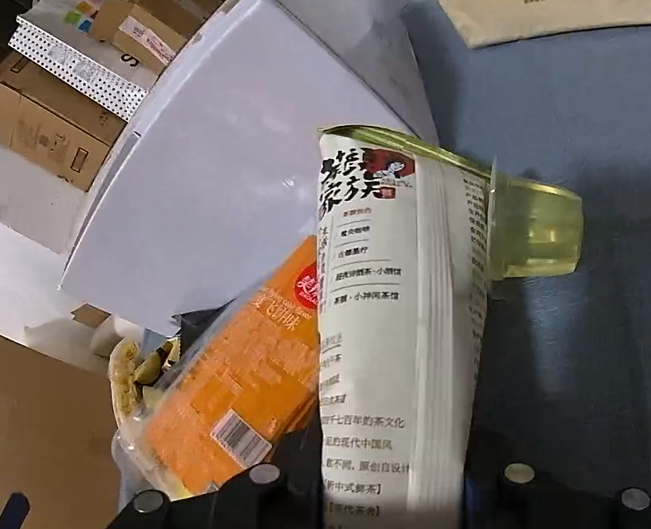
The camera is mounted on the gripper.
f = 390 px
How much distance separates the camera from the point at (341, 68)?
0.135 m

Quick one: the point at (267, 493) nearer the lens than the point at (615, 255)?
yes

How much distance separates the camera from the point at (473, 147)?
0.177 m

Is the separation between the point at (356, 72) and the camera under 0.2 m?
yes

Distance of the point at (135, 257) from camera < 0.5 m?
yes

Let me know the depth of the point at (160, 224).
0.208 m

